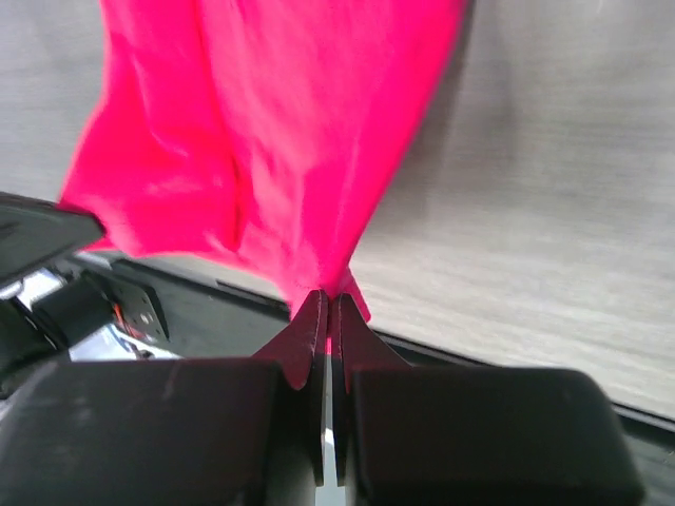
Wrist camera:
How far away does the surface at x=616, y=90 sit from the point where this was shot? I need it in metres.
0.137m.
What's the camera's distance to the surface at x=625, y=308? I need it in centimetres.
17.1cm.
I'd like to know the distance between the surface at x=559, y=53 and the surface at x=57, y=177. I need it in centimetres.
43.3cm.
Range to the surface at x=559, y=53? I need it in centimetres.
14.1cm.
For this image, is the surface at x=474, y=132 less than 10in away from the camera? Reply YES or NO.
YES.
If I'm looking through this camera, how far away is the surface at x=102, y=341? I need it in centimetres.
44.4cm.
